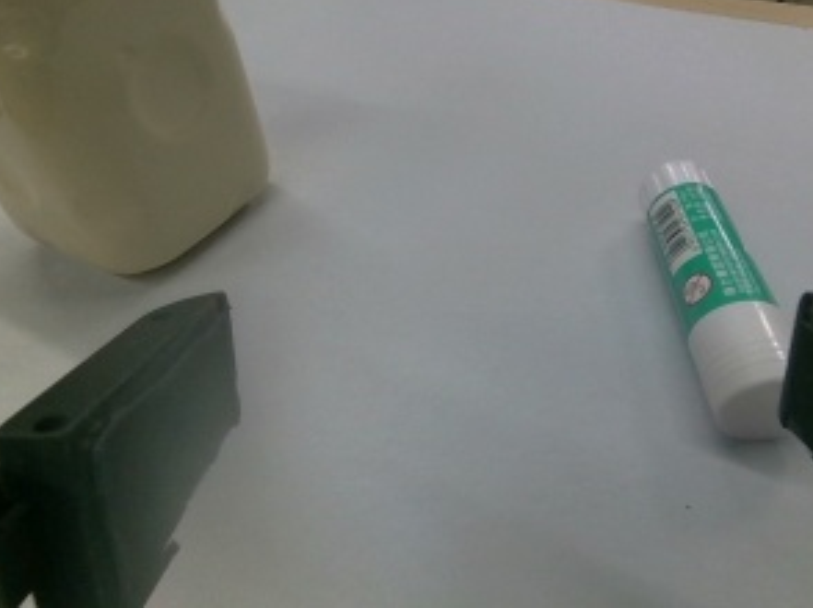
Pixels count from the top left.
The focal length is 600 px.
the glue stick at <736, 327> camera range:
15.1 cm
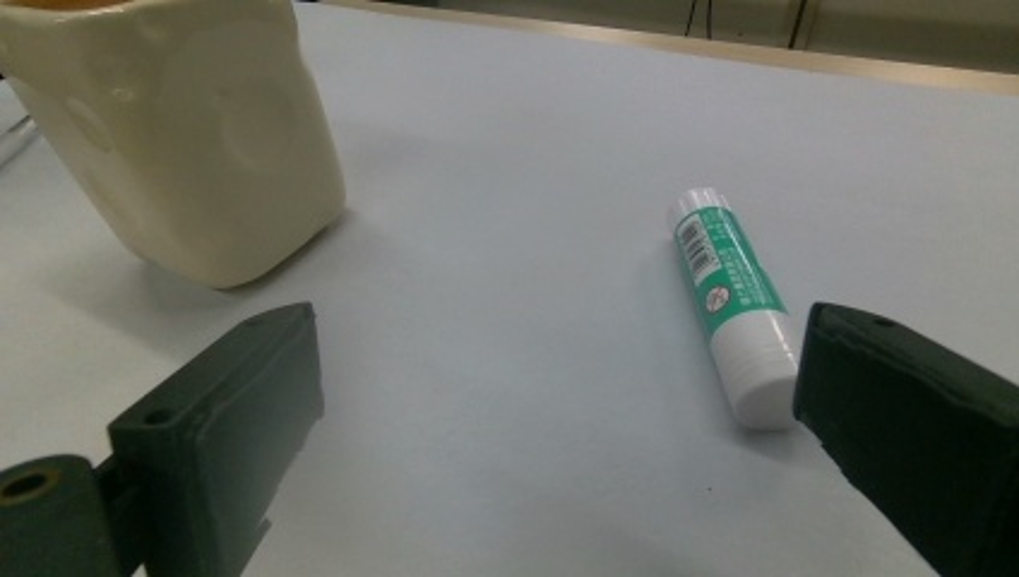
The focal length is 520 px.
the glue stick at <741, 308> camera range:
15.8 cm
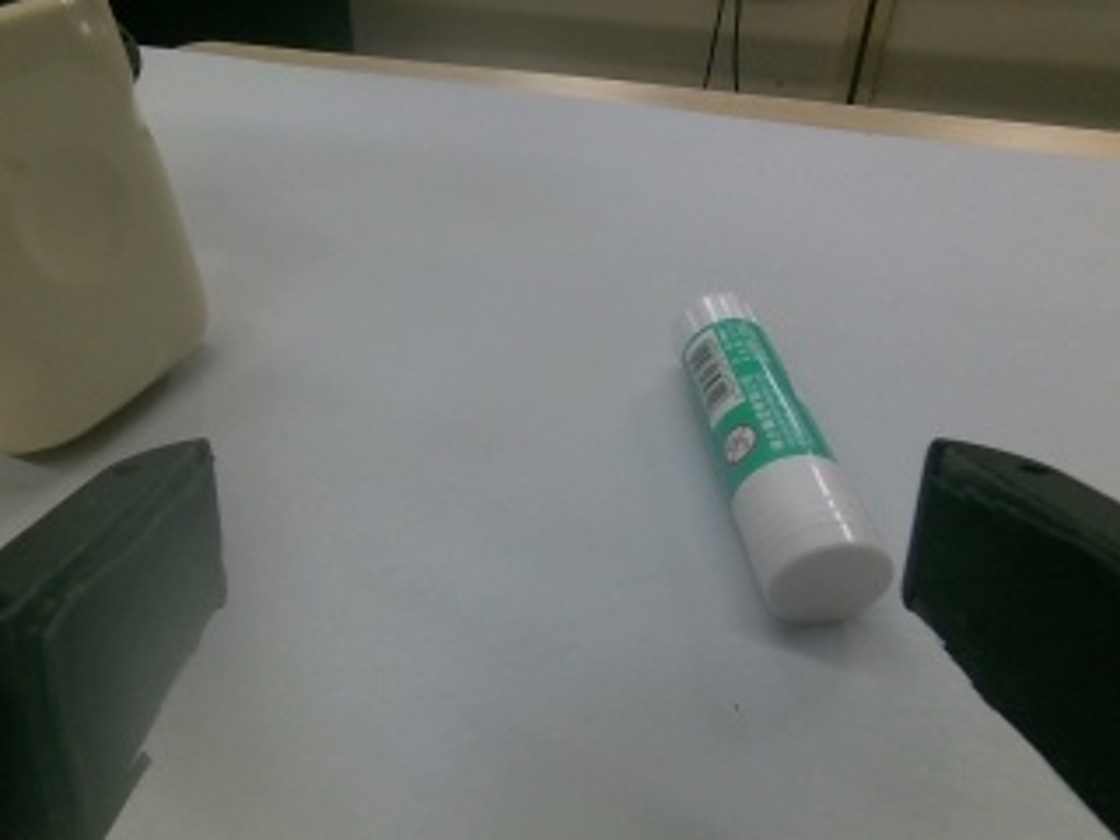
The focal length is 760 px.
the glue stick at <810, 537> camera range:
15.0 cm
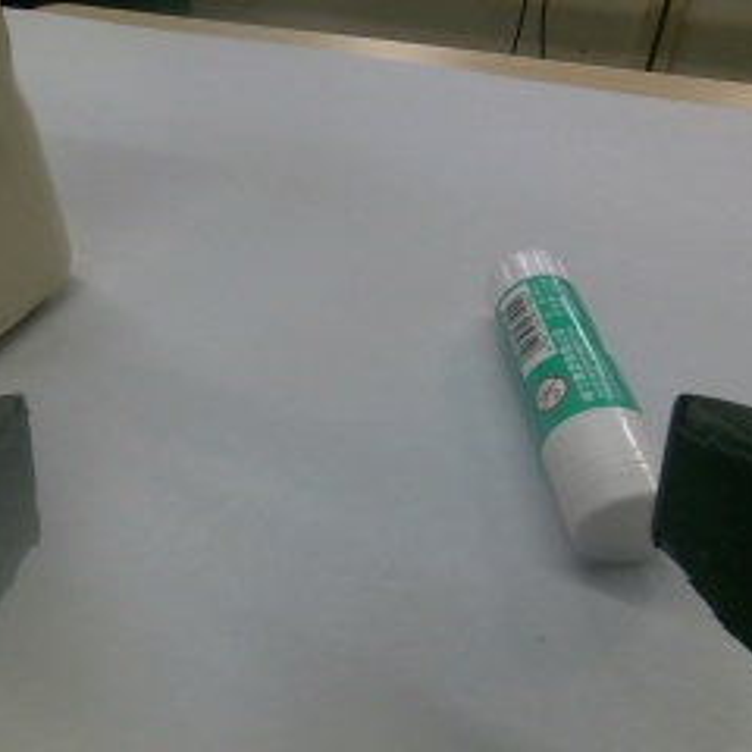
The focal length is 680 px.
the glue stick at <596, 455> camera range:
14.9 cm
